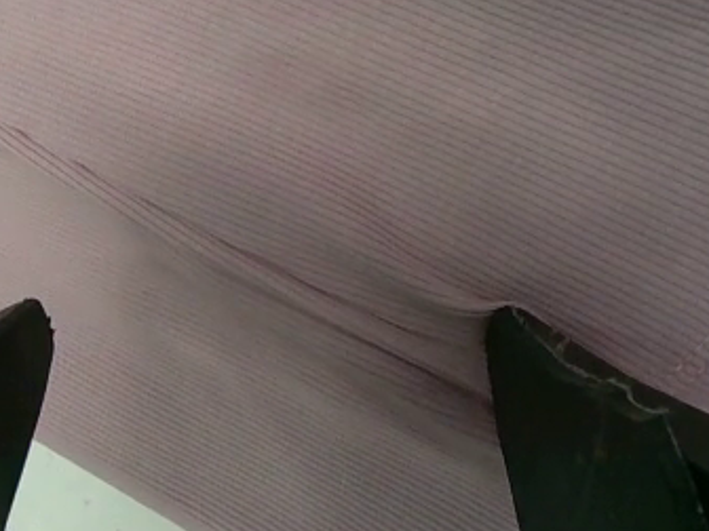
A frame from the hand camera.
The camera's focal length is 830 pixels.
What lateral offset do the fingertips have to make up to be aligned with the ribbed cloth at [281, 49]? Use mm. 2 mm to the right.
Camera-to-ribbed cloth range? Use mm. 153 mm.
